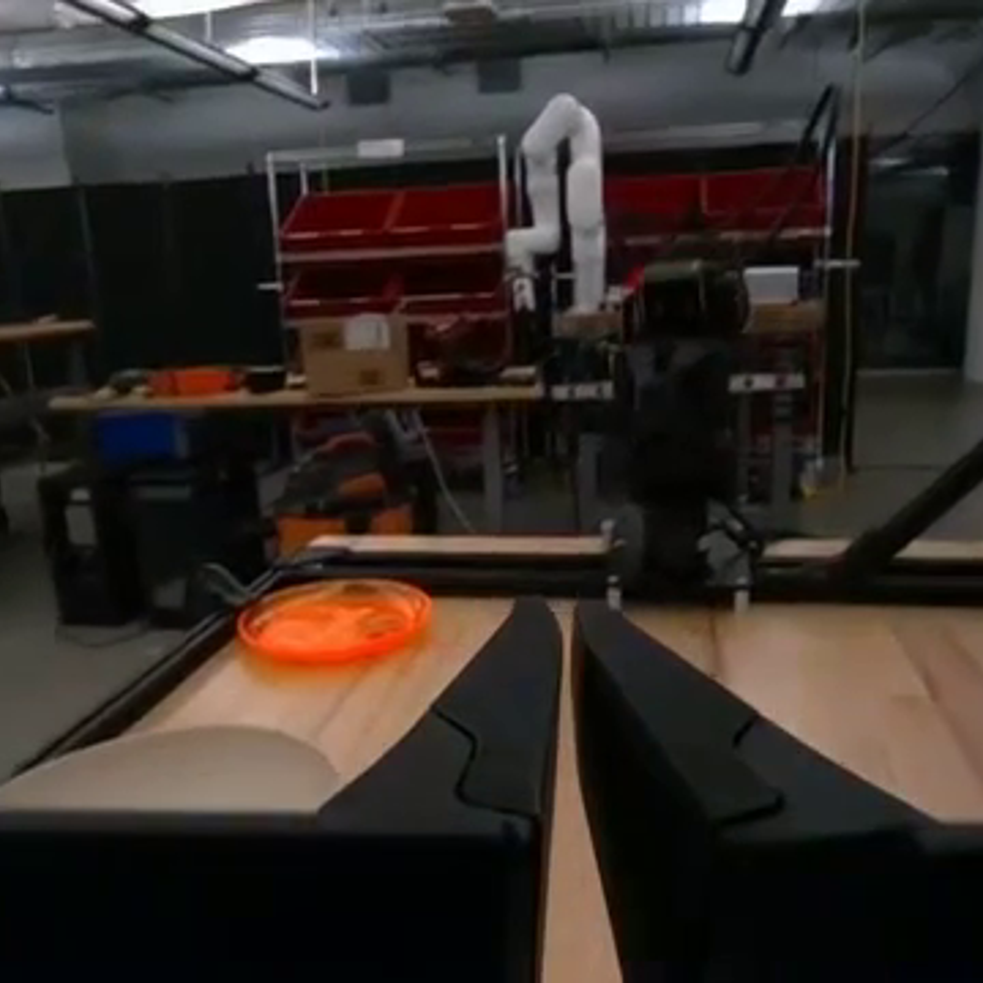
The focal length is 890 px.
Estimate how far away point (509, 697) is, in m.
0.077
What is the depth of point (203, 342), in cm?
444.3
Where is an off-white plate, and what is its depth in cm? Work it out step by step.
Position in the image: (203, 768)
Edges: (31, 770), (334, 770)
Span in pixels = 334 - 31 = 303 px
Physical span ≈ 15.2 cm
Distance = focal length * physical span / span in pixels = 890 * 15.2 / 303 = 44.6 cm
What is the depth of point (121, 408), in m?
3.110
